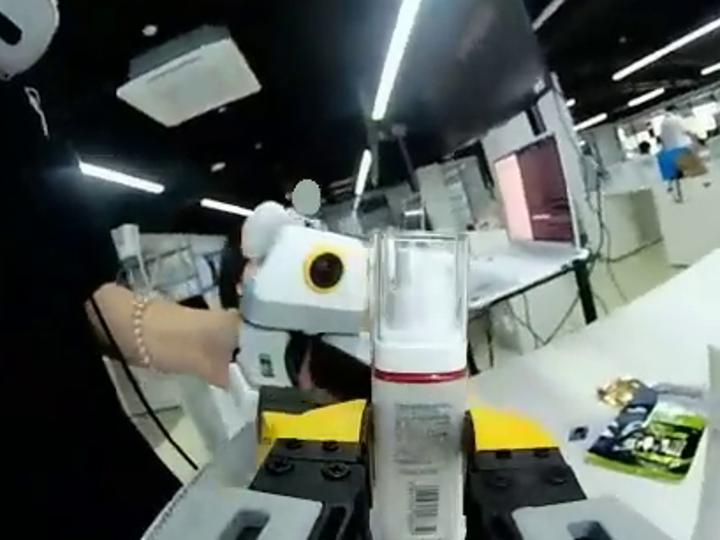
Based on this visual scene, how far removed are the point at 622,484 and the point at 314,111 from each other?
440.7 centimetres

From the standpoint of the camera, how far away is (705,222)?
1.740 m

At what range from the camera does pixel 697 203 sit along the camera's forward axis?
5.787ft

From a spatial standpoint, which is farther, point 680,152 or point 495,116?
point 680,152

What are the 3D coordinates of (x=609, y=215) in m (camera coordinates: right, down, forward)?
(2.476, -0.510, 3.064)

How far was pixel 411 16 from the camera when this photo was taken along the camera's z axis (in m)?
2.301

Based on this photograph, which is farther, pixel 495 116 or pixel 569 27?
pixel 569 27

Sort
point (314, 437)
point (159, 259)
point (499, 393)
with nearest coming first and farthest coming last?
1. point (314, 437)
2. point (499, 393)
3. point (159, 259)

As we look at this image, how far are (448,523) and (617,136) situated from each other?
600.4cm

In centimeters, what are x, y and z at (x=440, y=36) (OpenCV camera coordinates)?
(18.8, -59.3, 78.9)

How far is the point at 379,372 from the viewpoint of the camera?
0.105 m

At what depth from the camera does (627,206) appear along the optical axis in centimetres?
294.3

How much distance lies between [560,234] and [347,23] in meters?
2.738

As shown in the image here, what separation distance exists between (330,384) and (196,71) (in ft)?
8.948

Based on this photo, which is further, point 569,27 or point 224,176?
point 224,176

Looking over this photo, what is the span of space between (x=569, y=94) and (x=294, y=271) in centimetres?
577.0

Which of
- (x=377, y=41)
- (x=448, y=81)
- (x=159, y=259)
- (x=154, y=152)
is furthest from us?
(x=159, y=259)

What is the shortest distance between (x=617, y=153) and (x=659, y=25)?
7.006ft

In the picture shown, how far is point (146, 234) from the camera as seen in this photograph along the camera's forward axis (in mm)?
5008

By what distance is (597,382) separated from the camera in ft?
1.381

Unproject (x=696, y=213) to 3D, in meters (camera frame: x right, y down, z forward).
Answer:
(2.361, -0.348, 1.805)

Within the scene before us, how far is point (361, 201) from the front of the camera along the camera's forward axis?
5.641 metres

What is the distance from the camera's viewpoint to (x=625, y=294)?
2225 millimetres
